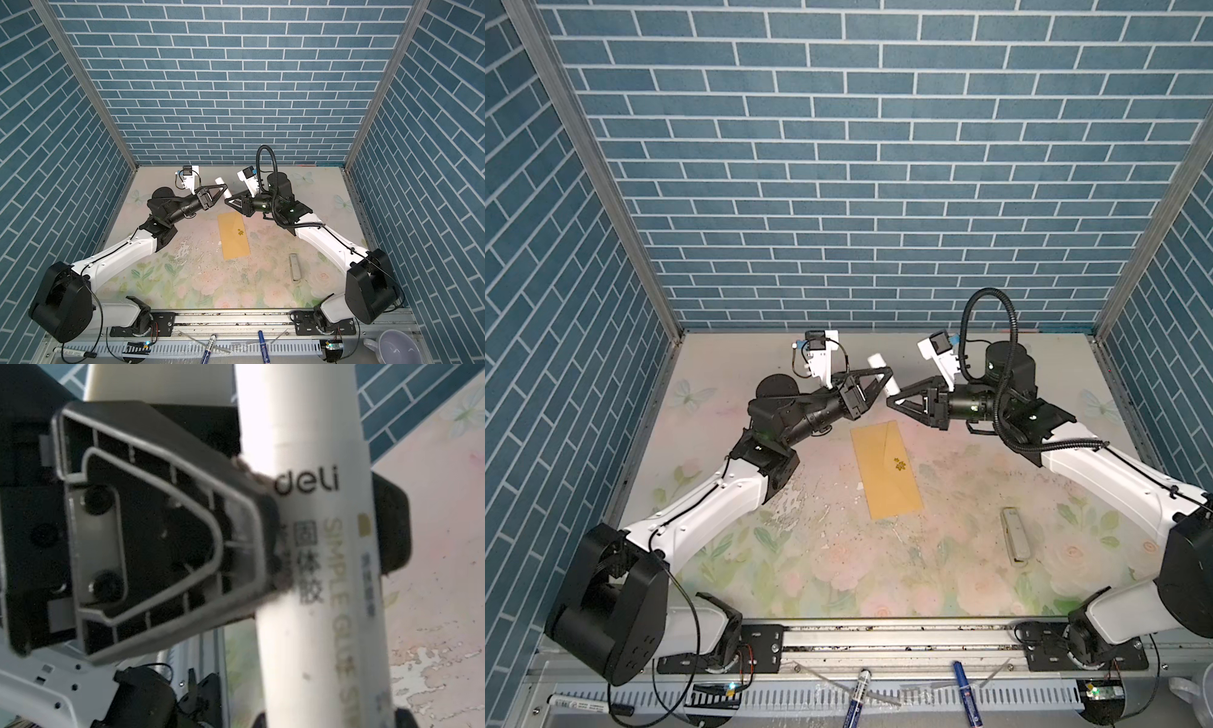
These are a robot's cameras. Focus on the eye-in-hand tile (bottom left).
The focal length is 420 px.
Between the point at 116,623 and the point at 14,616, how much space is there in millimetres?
40

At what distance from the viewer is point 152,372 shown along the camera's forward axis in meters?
0.140

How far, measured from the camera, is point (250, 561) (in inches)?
2.95

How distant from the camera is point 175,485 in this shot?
0.092 metres

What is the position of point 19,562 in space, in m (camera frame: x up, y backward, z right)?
(-0.003, -0.133, -0.060)

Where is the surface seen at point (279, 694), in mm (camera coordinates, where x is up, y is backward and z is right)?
(-24, -77, 7)

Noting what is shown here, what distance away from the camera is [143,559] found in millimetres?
122

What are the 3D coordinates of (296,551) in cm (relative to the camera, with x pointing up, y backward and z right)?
(-0.1, -7.1, 1.0)

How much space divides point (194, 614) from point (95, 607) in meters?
0.040

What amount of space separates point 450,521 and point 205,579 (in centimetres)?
46.4

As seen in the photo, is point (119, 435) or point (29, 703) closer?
point (119, 435)

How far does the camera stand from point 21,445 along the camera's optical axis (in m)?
0.134

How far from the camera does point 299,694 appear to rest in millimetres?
74

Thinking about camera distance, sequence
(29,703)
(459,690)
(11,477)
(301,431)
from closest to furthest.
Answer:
1. (301,431)
2. (11,477)
3. (459,690)
4. (29,703)

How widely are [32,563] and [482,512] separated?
0.458 metres

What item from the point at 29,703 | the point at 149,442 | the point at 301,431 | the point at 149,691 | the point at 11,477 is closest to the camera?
the point at 301,431

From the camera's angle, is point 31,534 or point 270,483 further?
point 31,534

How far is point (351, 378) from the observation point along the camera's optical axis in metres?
0.074

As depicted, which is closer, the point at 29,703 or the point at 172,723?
the point at 29,703

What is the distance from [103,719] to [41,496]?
1.228 ft

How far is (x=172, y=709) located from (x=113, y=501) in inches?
17.27

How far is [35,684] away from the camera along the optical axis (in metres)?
0.439

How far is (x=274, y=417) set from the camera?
72 mm
